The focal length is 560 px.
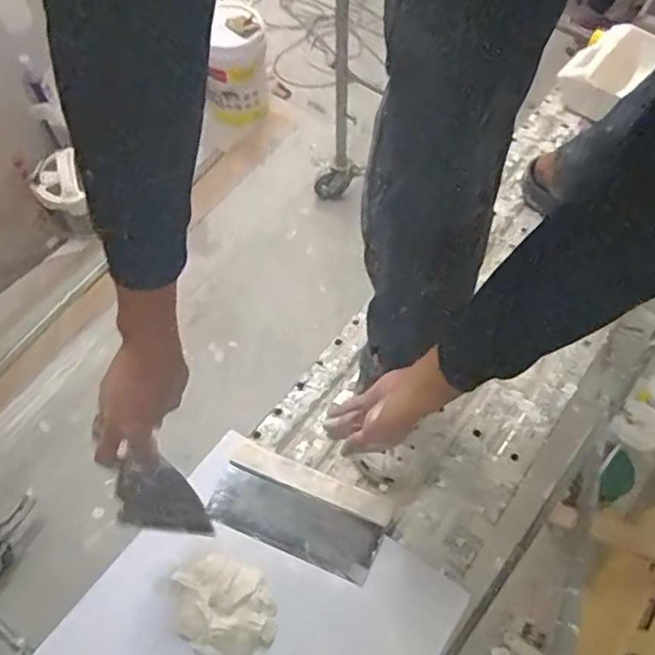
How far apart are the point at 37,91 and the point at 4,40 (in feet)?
0.574

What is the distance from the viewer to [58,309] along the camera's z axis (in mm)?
2029

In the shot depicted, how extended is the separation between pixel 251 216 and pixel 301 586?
1771mm

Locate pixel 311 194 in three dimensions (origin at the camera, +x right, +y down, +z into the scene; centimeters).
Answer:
(-5.7, -54.3, 241.8)

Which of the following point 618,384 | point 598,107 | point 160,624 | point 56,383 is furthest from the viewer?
point 56,383

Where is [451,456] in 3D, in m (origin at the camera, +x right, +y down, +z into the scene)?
(0.191, 0.199, 0.821)

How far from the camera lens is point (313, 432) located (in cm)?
84.8

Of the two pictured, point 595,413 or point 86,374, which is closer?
point 595,413

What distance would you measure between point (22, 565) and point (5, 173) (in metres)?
1.330

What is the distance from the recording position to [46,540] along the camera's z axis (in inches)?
63.80

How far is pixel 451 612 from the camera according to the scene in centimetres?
70.3

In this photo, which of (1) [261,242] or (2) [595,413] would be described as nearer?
(2) [595,413]

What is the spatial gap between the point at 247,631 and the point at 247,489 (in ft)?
0.632

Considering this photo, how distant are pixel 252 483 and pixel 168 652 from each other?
0.781 feet

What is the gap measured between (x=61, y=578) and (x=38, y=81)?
1657 millimetres

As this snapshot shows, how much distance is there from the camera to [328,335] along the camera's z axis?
227.4cm

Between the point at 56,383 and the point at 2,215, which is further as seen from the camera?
the point at 2,215

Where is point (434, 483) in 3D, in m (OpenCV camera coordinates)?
(0.161, 0.235, 0.801)

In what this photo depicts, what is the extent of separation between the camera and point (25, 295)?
2.040 m

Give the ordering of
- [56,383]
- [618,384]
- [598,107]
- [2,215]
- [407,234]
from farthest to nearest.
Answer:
[2,215] > [56,383] > [598,107] > [618,384] > [407,234]

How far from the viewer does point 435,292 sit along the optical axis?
1.859 feet

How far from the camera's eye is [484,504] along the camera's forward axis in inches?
31.04

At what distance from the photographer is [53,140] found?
7.043 ft
